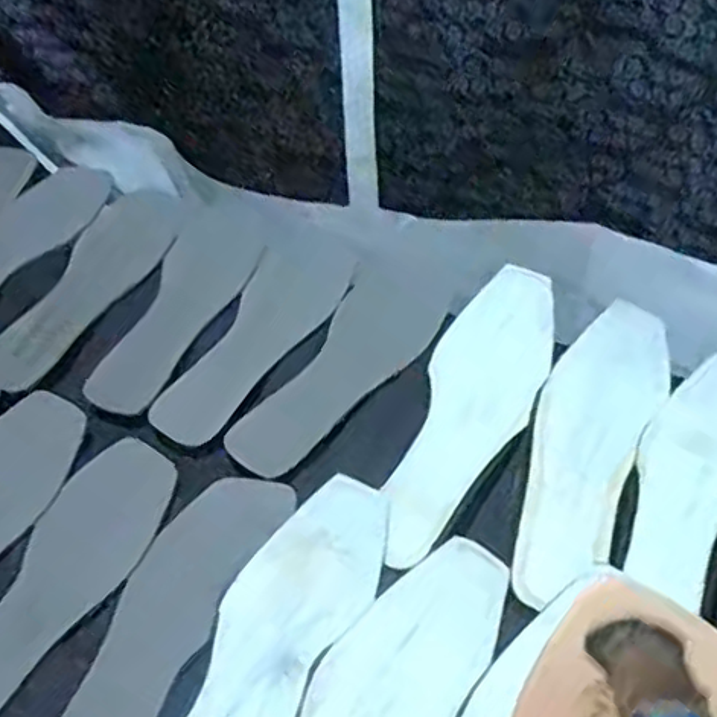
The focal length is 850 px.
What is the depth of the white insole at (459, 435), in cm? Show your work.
Edge pixels: (528, 269), (405, 569)
True size ~ 23.7 cm
Size in the image = sqrt((528 - 405)**2 + (569 - 269)**2) = 324 px
Depth = focal length * true size / size in the image = 850 * 23.7 / 324 = 62.2 cm
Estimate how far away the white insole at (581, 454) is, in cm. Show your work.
Edge pixels: (636, 306), (528, 606)
True size ~ 22.9 cm
Size in the image = sqrt((636 - 528)**2 + (606 - 306)**2) = 319 px
Depth = focal length * true size / size in the image = 850 * 22.9 / 319 = 61.0 cm
